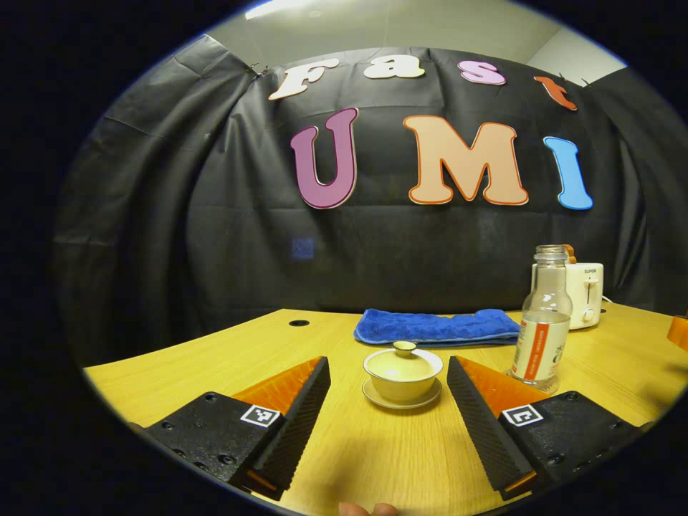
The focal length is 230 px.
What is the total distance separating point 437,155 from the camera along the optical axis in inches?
19.74

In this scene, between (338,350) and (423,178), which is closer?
(338,350)

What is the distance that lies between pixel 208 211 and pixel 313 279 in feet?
1.421

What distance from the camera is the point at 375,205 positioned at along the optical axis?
1.932 ft

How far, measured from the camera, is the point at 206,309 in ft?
2.097

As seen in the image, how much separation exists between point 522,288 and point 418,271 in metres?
0.309

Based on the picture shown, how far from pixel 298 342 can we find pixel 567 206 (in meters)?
0.813

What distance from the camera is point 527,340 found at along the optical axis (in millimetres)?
169

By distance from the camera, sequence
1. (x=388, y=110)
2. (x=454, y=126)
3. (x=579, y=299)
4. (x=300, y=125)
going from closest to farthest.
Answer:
(x=579, y=299) → (x=454, y=126) → (x=388, y=110) → (x=300, y=125)

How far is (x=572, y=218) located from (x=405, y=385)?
689mm

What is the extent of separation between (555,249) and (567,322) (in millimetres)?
93

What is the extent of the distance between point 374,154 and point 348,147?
4.14 inches

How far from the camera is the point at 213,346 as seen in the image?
36.8 centimetres

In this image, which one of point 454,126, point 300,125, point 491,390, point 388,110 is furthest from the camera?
point 300,125

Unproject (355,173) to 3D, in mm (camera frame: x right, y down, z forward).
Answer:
(22, -229, 517)

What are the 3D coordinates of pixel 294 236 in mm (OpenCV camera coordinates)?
(-153, -76, 696)

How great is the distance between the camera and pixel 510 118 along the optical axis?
438 millimetres

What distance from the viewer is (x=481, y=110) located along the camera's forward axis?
1.525ft

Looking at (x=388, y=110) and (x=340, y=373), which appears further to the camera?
(x=388, y=110)

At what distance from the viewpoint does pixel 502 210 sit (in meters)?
0.479

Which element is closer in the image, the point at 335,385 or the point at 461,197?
the point at 335,385

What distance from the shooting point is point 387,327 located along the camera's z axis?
405 millimetres

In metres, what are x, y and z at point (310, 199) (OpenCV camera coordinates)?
(-0.103, -0.194, 0.655)
